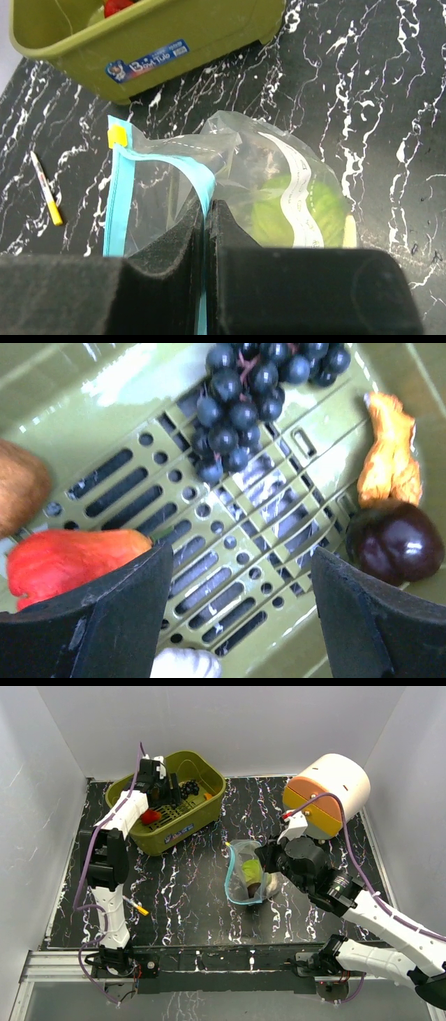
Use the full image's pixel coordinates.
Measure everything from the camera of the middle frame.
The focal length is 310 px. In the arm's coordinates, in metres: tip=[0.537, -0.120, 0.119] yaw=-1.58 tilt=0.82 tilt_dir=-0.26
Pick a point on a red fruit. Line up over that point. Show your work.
Red fruit: pixel (67, 561)
Going straight down, the gripper lands at: (215, 531)
Gap right in the image ≈ -0.087 m
Gap up in the image ≈ -0.006 m
Image right, in the arm's axes = (cos(yaw), sin(yaw)) = (cos(-1.58), sin(-1.58)) = (-0.009, -1.000)
Image up, in the arm's axes = (-sin(yaw), cos(yaw)) = (1.000, -0.009)
Move = gap right × image right + gap up × image up = -0.087 × (-0.009, -1.000) + (-0.006) × (1.000, -0.009) = (-0.005, 0.087) m
New position = tip + move = (0.537, -0.120) + (-0.005, 0.087) = (0.532, -0.033) m
Distance to move = √((-0.005)² + 0.087²) = 0.087 m
Lined up before moving (within 0.02 m)? 0.087 ≥ 0.02, so no
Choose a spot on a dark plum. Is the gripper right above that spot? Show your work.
Dark plum: pixel (395, 543)
Going straight down, the gripper lands at: (215, 531)
Gap right in the image ≈ 0.111 m
Gap up in the image ≈ -0.005 m
Image right, in the arm's axes = (cos(yaw), sin(yaw)) = (cos(-1.58), sin(-1.58)) = (-0.009, -1.000)
Image up, in the arm's axes = (-sin(yaw), cos(yaw)) = (1.000, -0.009)
Move = gap right × image right + gap up × image up = 0.111 × (-0.009, -1.000) + (-0.005) × (1.000, -0.009) = (-0.006, -0.111) m
New position = tip + move = (0.537, -0.120) + (-0.006, -0.111) = (0.531, -0.231) m
Distance to move = √((-0.006)² + (-0.111)²) = 0.111 m
Lined up (within 0.02 m)? 0.111 ≥ 0.02, so no
